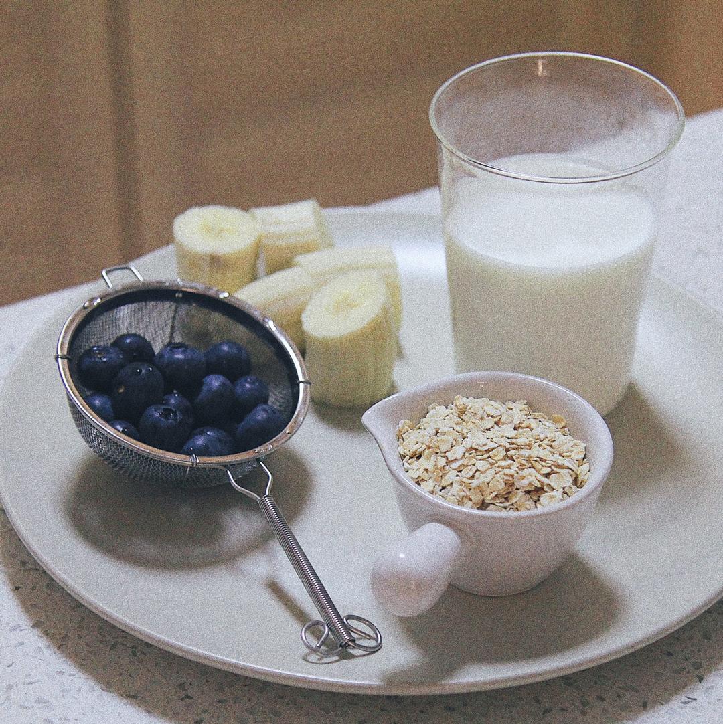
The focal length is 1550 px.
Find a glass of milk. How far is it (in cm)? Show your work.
Position in the image: (551, 214)
Endpoints: (551, 379), (554, 52)
Span in the image = sqrt((554 - 551)**2 + (379 - 52)**2) = 327 px
True span ~ 10.1 cm
Depth = focal length * true span / span in the image = 1550 * 10.1 / 327 = 47.9 cm
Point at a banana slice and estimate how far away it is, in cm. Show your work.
Position in the image: (351, 341)
Endpoints: (347, 406), (353, 272)
Span in the image = sqrt((353 - 347)**2 + (406 - 272)**2) = 134 px
True span ~ 4.4 cm
Depth = focal length * true span / span in the image = 1550 * 4.4 / 134 = 50.9 cm
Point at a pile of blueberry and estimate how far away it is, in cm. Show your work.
Position in the image: (181, 396)
Endpoints: (77, 370), (284, 421)
Span in the image = sqrt((284 - 77)**2 + (421 - 370)**2) = 213 px
True span ~ 6.4 cm
Depth = focal length * true span / span in the image = 1550 * 6.4 / 213 = 46.6 cm
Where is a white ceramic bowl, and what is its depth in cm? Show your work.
Position in the image: (474, 530)
Endpoints: (391, 611), (570, 391)
Span in the image = sqrt((570 - 391)**2 + (611 - 391)**2) = 284 px
True span ~ 7.5 cm
Depth = focal length * true span / span in the image = 1550 * 7.5 / 284 = 40.9 cm
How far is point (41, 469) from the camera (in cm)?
46.1
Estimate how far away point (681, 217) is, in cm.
61.1
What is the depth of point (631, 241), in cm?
46.9
